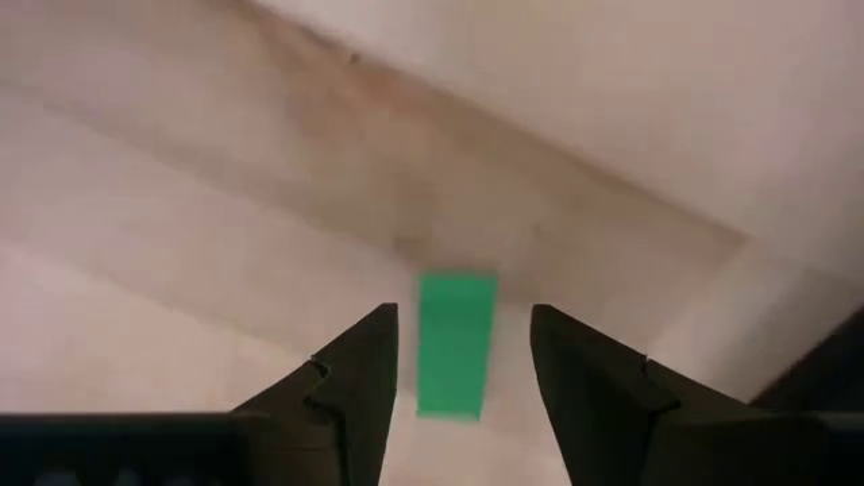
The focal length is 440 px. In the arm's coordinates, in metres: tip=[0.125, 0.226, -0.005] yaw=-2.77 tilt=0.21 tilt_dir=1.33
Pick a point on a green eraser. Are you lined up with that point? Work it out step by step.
Green eraser: at (456, 292)
Where the gripper would land: (471, 303)
Error right in the picture: about -0.004 m
Error up in the picture: about 0.003 m
Picture right, in the arm's axes = (cos(yaw), sin(yaw)) = (cos(-2.77), sin(-2.77)) = (-0.932, -0.363)
Picture up, in the arm's axes = (-sin(yaw), cos(yaw)) = (0.363, -0.932)
Move = error right * picture right + error up * picture up = -0.004 * (-0.932, -0.363) + 0.003 * (0.363, -0.932) = (0.005, -0.001) m
Goal = tip + move = (0.125, 0.226) + (0.005, -0.001) = (0.130, 0.225) m
Length of the move = sqrt(0.005^2 + (-0.001)^2) = 0.005 m
Lined up (within 0.02 m)? 0.005 < 0.02, so yes
